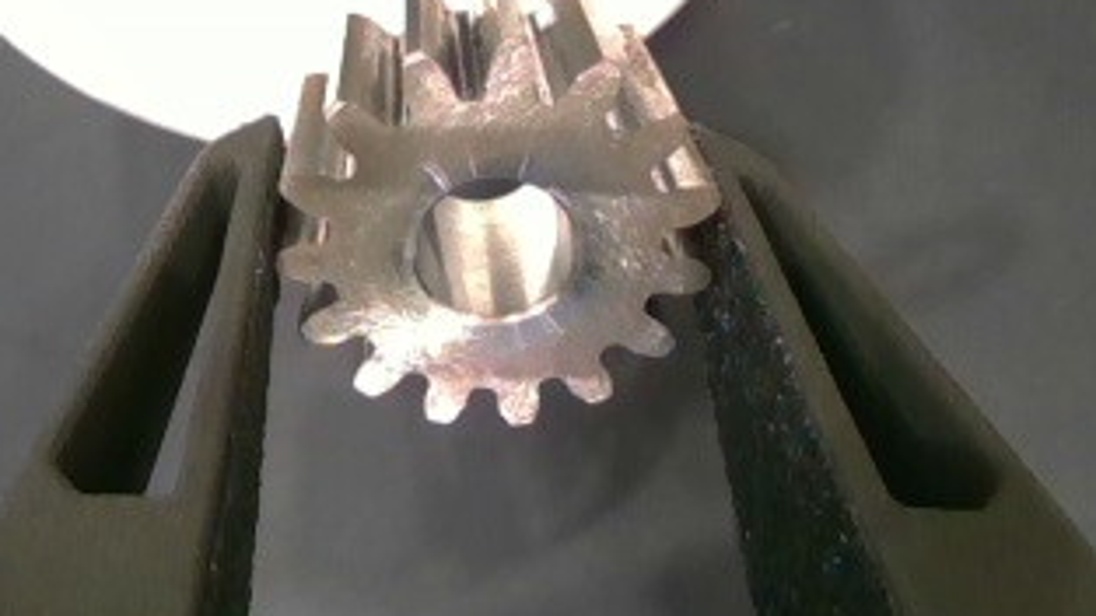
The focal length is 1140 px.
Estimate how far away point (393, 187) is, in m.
0.103
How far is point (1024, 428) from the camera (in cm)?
21.2
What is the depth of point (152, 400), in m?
0.089
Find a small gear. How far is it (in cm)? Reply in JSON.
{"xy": [474, 253], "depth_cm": 11.8}
